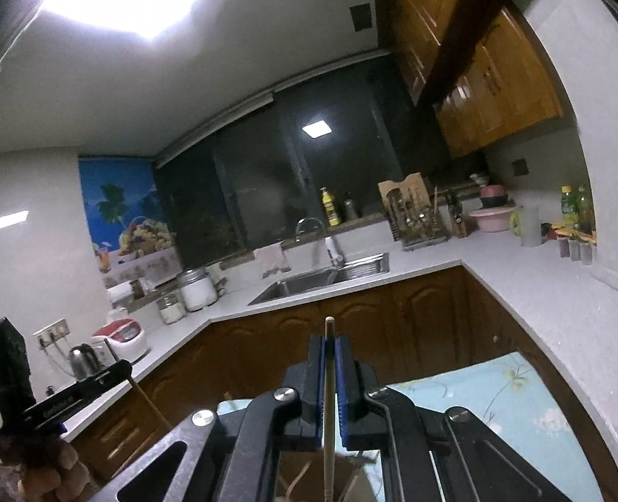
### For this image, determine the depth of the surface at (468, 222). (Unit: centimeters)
143.3 cm, roughly.

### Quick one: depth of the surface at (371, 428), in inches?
Roughly 2.4 in from the viewpoint.

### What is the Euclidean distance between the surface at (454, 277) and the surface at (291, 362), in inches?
About 38.8 in apart.

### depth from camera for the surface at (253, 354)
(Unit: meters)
Close to 1.468 m.

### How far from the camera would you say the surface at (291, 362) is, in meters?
That's 1.409 m.

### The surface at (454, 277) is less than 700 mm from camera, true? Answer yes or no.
no

